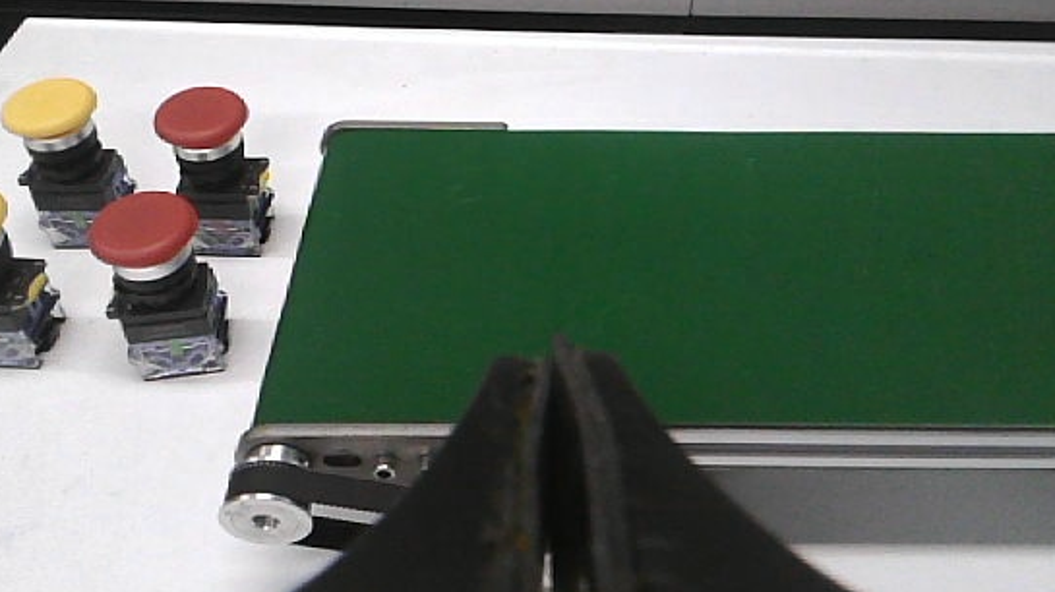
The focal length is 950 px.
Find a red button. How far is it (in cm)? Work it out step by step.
Pixel: (142, 231)
Endpoints: (90, 230), (196, 230)
Apparent size = 196 - 90 = 106 px
True size ≈ 3.7 cm
Distance = focal length * true size / apparent size = 950 * 3.7 / 106 = 33.2 cm
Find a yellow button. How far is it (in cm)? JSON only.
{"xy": [51, 107], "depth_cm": 40.5}
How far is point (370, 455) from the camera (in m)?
0.298
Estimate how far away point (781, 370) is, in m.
0.316
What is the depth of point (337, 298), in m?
0.337
